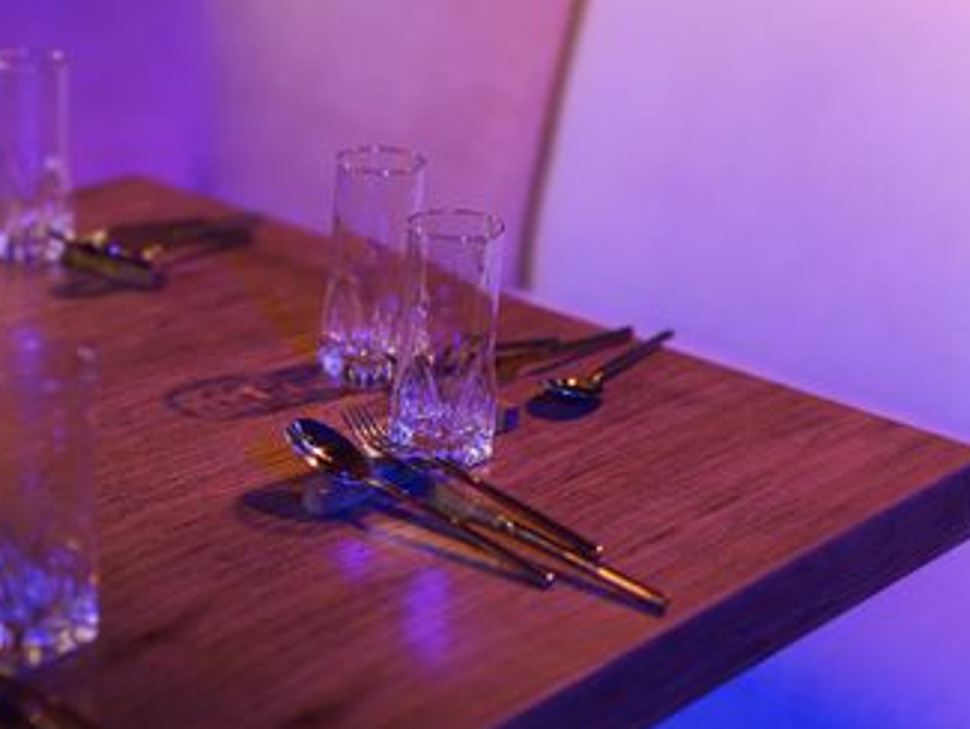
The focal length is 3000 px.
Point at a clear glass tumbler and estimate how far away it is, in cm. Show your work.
Position in the image: (34, 503)
Edges: (31, 664), (37, 336)
Span in pixels = sqrt((37 - 31)**2 + (664 - 336)**2) = 328 px
Actual span ~ 15.5 cm
Distance = focal length * actual span / span in pixels = 3000 * 15.5 / 328 = 141.8 cm
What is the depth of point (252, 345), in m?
1.791
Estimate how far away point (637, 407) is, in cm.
170.6
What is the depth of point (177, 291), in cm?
188.8
